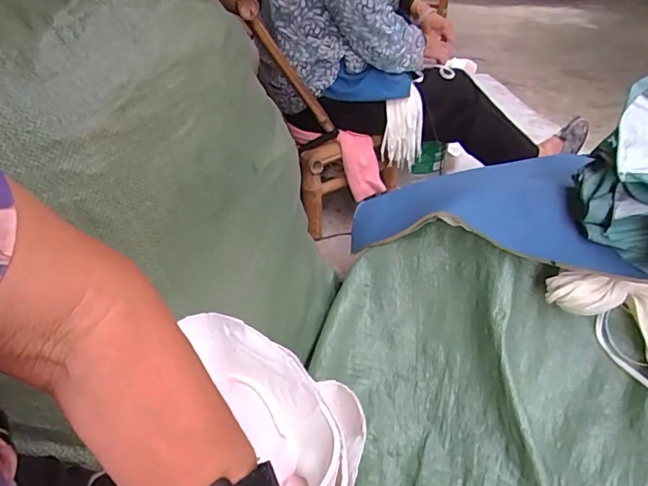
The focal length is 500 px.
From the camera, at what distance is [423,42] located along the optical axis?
3.991 feet

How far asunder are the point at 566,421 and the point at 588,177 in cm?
36.9

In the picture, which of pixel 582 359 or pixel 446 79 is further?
pixel 446 79

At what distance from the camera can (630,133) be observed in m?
0.684

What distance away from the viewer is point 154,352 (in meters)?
0.258

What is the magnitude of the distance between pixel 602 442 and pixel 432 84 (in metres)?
0.903

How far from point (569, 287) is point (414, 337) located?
267mm

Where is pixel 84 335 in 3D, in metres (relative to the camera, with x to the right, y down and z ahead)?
(-0.119, 0.046, 0.249)

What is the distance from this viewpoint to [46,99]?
0.445m

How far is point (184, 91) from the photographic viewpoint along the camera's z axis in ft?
1.635

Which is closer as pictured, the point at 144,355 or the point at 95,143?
the point at 144,355

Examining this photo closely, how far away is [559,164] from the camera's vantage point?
879 millimetres

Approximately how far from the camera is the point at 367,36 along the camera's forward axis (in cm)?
106.0

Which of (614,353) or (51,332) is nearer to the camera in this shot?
(51,332)

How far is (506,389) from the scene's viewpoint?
2.373 feet

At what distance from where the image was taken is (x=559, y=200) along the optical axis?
0.794 metres

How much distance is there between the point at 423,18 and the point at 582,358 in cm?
99.6

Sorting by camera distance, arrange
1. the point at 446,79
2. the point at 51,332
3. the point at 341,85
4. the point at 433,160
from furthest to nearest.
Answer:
the point at 433,160
the point at 446,79
the point at 341,85
the point at 51,332

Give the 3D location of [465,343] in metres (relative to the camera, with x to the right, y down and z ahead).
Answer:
(0.229, 0.163, 0.804)

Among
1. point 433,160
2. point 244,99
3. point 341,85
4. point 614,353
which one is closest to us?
point 244,99

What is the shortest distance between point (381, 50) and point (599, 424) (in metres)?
0.823

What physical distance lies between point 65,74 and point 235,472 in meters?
0.380

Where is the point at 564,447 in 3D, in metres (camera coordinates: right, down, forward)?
(0.359, 0.305, 0.740)
